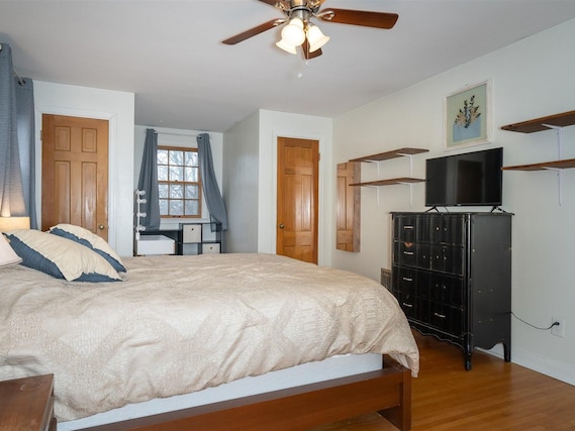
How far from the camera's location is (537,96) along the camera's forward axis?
9.40 ft

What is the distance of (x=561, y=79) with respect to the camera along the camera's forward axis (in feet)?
8.92

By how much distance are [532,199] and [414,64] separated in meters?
1.55

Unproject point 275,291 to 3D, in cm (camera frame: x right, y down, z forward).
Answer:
(-6, 37, 178)

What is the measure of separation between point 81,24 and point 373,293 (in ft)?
9.25

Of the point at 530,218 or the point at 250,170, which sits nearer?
the point at 530,218

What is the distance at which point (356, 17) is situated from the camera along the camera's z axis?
207 centimetres

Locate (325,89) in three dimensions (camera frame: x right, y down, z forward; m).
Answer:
(0.43, -1.41, 4.11)

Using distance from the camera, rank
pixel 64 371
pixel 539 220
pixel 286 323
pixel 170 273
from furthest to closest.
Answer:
1. pixel 539 220
2. pixel 170 273
3. pixel 286 323
4. pixel 64 371

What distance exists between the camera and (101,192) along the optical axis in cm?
414

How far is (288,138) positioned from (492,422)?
393 cm

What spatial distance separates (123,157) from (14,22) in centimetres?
173

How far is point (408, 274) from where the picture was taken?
3359mm

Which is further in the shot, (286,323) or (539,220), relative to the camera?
(539,220)

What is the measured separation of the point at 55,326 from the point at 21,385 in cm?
24

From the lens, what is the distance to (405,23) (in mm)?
2687

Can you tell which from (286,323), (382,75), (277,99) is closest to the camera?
(286,323)

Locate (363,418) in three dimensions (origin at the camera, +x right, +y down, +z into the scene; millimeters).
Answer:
(418, 1123, 2044)

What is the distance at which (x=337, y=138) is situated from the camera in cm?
529

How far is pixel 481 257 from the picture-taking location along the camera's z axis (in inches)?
112

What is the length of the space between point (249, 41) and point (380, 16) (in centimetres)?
128

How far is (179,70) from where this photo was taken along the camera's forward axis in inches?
140

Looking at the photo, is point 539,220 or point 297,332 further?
point 539,220
